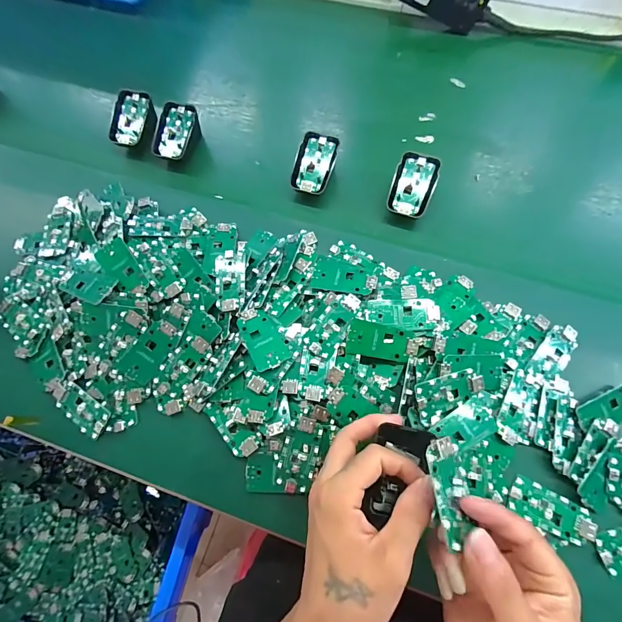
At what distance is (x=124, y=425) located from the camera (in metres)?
0.339

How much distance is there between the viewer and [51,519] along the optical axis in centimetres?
61.6

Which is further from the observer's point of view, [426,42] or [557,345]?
[426,42]

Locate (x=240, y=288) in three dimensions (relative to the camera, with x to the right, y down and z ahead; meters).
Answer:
(-0.069, -0.022, 0.354)

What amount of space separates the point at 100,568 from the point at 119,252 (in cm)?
55.8

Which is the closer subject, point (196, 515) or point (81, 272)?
point (81, 272)

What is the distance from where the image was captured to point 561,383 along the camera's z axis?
1.077 feet

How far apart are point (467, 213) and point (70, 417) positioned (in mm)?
469

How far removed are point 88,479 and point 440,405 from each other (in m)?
0.653

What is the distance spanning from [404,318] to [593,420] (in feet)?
0.606

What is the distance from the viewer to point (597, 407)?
0.317 m

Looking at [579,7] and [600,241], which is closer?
[600,241]

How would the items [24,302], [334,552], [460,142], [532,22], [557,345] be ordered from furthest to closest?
[532,22]
[460,142]
[24,302]
[557,345]
[334,552]

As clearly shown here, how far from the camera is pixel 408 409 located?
316 mm

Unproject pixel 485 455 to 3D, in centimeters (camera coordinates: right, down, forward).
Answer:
(14.9, 12.3, 30.7)

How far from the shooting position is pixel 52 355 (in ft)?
1.177

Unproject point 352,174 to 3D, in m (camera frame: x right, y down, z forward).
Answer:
(0.051, -0.167, 0.443)

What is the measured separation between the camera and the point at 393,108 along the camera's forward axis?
479mm

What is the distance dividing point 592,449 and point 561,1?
0.642 meters

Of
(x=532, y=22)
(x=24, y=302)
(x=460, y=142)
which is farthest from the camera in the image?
(x=532, y=22)

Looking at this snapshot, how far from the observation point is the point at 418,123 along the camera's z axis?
46.4cm

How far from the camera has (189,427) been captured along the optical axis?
333mm

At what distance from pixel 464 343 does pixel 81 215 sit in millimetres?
431
